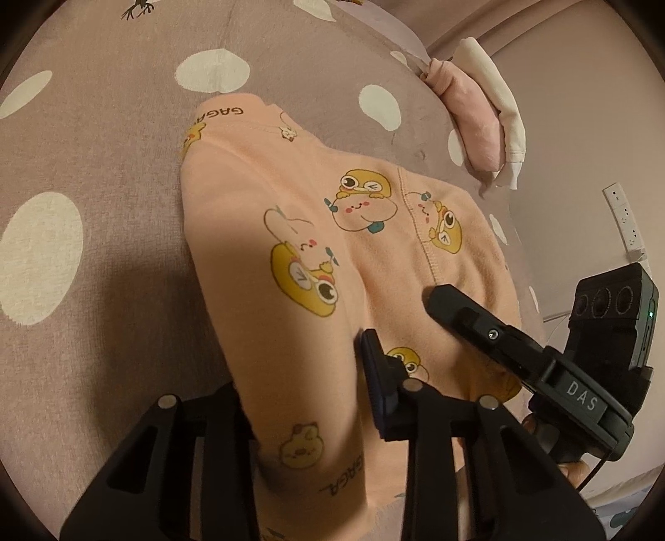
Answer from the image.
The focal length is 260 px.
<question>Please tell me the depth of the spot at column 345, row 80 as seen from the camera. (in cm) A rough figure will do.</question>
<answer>About 21 centimetres.</answer>
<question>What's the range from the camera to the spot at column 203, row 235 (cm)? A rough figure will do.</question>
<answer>About 8 centimetres.</answer>
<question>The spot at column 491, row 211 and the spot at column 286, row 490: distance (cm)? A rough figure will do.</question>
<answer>About 51 centimetres.</answer>
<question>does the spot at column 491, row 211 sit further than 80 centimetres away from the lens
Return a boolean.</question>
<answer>False</answer>
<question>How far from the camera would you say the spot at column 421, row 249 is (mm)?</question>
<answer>About 142 millimetres.</answer>
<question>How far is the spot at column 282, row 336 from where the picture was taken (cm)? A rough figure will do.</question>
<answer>About 8 centimetres.</answer>
